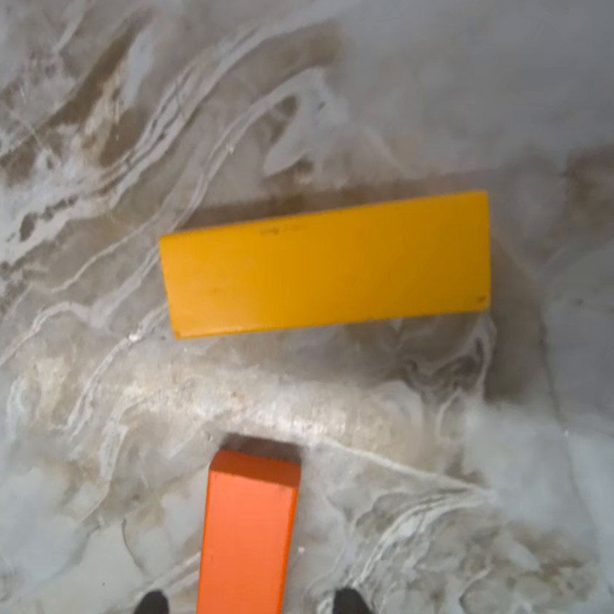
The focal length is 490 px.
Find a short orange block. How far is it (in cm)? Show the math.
Position in the image: (249, 546)
Edges: (202, 544), (289, 556)
Size in pixels = √((289 - 202)² + (556 - 544)²) = 88 px
Real size ≈ 2.9 cm
Depth = focal length · real size / size in pixels = 490 · 2.9 / 88 = 16.1 cm
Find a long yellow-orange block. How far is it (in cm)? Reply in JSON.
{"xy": [325, 264], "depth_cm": 13.6}
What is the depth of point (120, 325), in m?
0.17
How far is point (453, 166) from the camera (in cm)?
14.0
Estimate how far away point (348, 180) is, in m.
0.14
